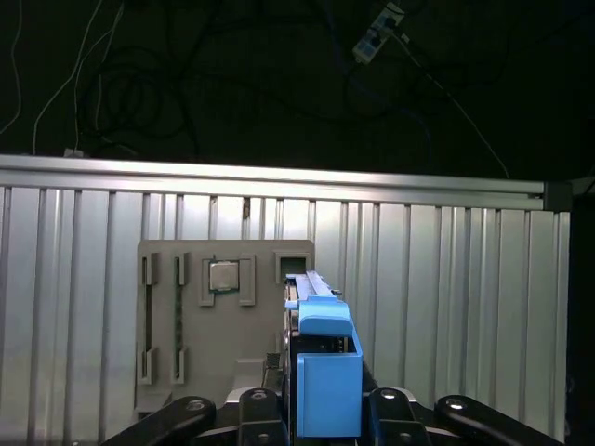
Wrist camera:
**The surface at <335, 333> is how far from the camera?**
Approx. 12.5 cm.

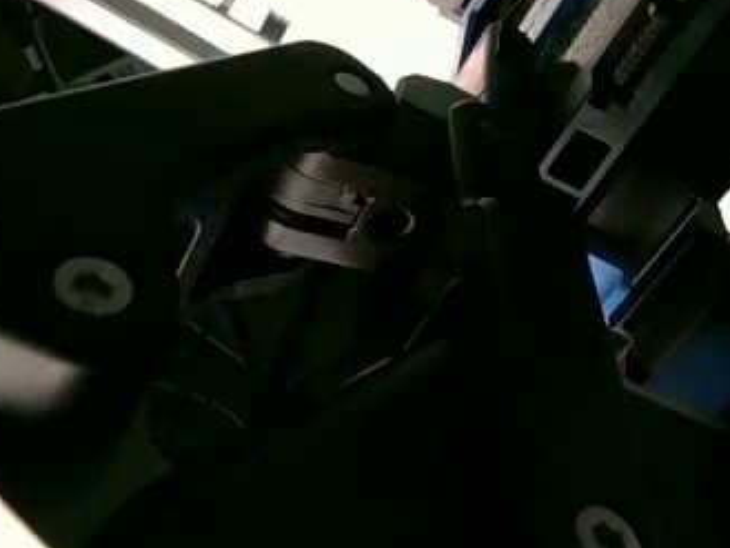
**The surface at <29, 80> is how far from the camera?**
Approx. 134.5 cm.

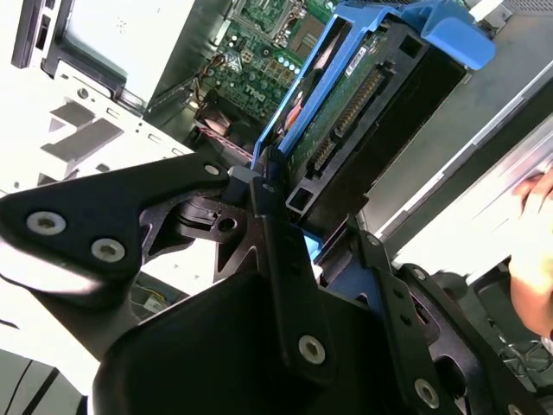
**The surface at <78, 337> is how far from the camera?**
Approx. 6.1 cm.

